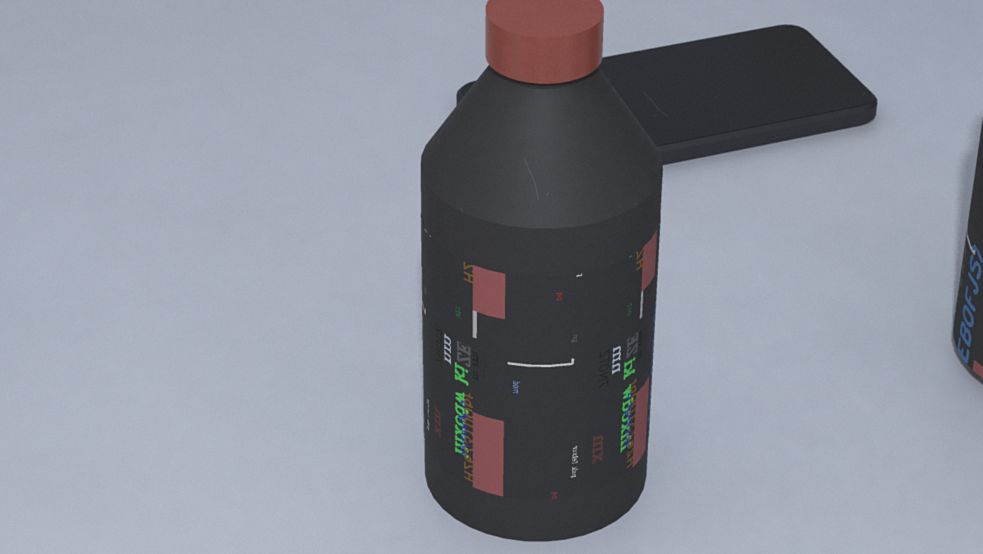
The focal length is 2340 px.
camera distance: the bottle at (539,284) less than point (72,31)? Yes or no? Answer: Yes
i need the depth for point (67,380)
In inches, please. A rough figure will do. Answer: 28 inches
Which one's further back, point (569,276) or point (906,16)? Answer: Point (906,16)
Depth check: which is nearer the camera, point (340,473) or point (220,173)? Answer: Point (340,473)
Check whether the distance from the camera to point (463,74) is below 20 inches. Yes or no? Answer: No
What is the Euclidean distance between point (906,16) and the bottle at (539,284), in inches? A rough figure will do. Answer: 14 inches
